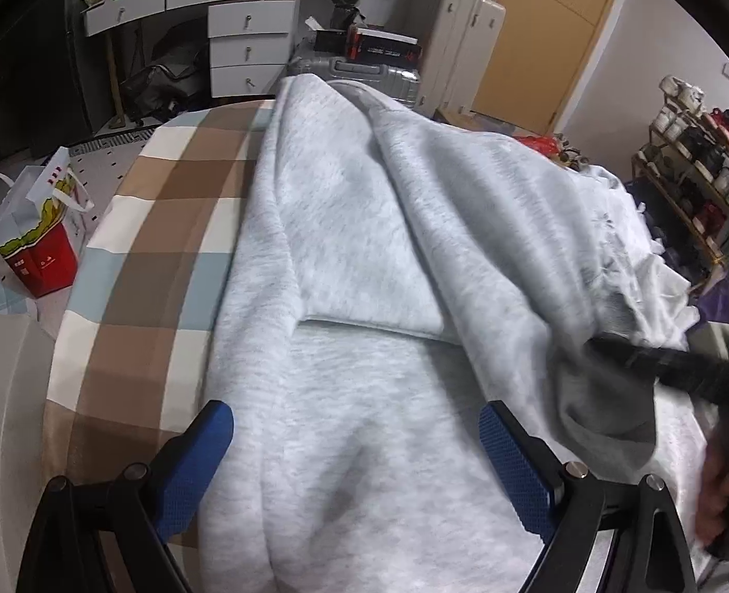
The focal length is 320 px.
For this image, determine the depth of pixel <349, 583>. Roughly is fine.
9cm

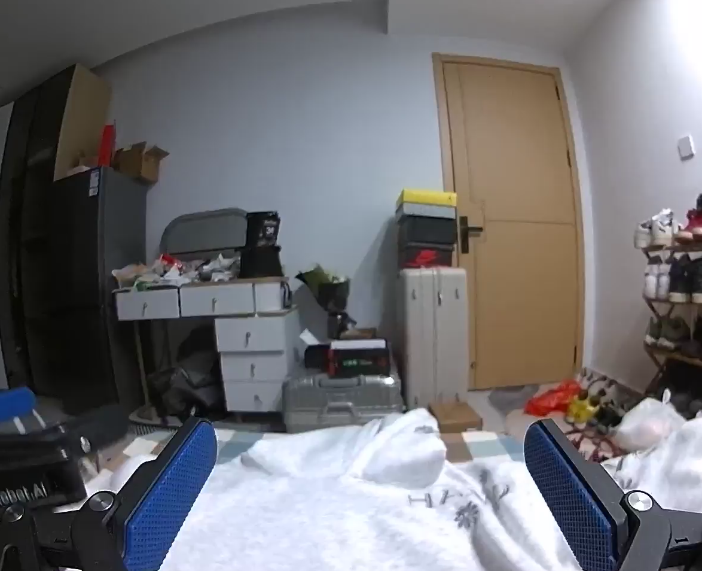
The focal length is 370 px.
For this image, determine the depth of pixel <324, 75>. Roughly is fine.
206cm

